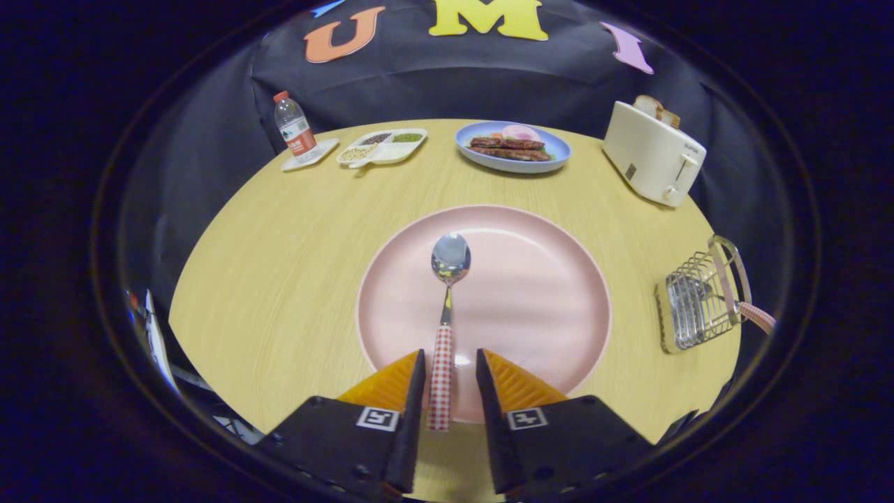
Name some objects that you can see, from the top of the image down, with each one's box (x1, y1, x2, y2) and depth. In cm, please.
- blue oval plate: [455, 121, 571, 174]; 34.7 cm
- white divided tray: [337, 129, 427, 168]; 34.0 cm
- pink plate: [356, 205, 611, 423]; 17.9 cm
- spoon with checkered handle: [427, 233, 471, 431]; 19.5 cm

